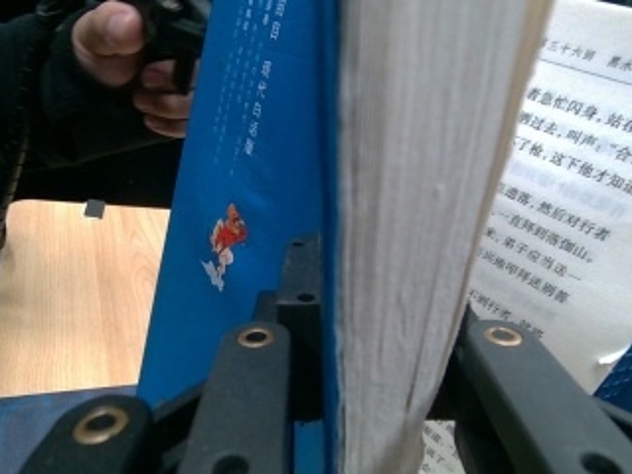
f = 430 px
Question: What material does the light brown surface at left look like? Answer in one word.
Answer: Wood

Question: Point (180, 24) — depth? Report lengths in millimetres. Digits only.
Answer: 217

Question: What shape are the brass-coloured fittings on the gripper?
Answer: Round, like small rings

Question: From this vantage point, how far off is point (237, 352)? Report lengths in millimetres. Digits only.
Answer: 67

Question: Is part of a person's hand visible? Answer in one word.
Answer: Yes

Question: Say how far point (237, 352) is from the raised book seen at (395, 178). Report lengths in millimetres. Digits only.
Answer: 36

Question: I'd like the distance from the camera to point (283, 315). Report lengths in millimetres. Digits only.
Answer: 79

